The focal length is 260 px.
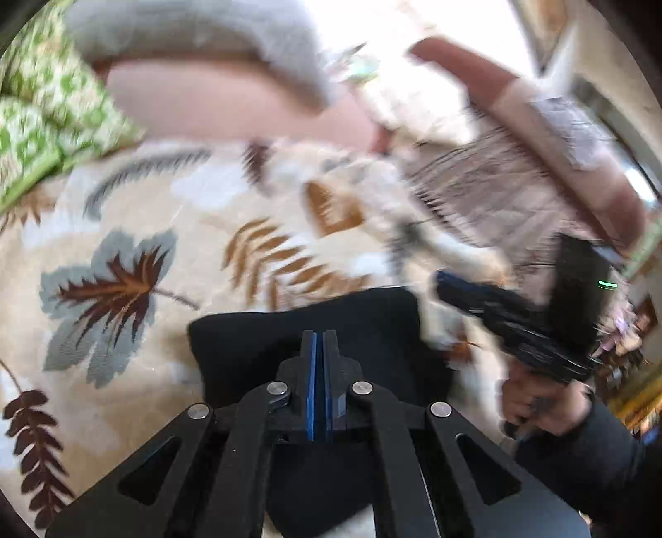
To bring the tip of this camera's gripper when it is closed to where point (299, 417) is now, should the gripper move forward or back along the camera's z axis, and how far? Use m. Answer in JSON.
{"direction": "back", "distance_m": 0.063}

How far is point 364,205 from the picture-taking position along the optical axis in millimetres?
422

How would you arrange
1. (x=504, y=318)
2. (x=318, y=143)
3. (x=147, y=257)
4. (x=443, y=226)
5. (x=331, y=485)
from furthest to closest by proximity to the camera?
1. (x=318, y=143)
2. (x=443, y=226)
3. (x=147, y=257)
4. (x=504, y=318)
5. (x=331, y=485)

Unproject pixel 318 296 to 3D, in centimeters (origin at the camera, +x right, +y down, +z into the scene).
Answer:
(0.0, 2.5, 25.8)

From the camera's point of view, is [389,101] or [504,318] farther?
[389,101]

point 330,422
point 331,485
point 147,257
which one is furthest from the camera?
point 147,257

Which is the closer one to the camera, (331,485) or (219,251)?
(331,485)

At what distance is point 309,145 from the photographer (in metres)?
0.495

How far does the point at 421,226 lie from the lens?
0.395 meters

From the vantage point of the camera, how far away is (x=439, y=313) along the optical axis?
32.4cm

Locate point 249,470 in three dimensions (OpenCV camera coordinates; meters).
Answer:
(-0.016, 0.045, 0.044)

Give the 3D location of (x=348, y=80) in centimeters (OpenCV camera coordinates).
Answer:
(7.1, -45.4, 48.2)

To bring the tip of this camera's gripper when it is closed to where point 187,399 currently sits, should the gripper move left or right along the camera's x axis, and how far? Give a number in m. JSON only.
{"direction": "left", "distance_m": 0.089}

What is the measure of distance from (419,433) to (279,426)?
0.042 metres

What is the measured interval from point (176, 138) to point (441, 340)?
0.518 meters

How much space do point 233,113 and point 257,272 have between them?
0.335m

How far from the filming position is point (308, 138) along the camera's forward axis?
1.652ft

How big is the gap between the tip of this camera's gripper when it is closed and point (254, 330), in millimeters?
44

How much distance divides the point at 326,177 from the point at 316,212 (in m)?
0.119

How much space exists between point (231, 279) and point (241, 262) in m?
0.024

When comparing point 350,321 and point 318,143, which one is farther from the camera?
point 318,143

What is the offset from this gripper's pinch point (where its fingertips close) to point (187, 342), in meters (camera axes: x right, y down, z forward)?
(-0.098, 0.018, 0.040)

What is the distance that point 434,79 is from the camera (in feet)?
1.666

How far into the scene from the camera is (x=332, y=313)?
195 mm

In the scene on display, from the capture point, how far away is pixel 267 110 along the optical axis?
415 millimetres

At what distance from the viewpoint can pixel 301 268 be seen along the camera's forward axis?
0.895 feet

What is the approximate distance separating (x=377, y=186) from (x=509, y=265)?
0.348 m
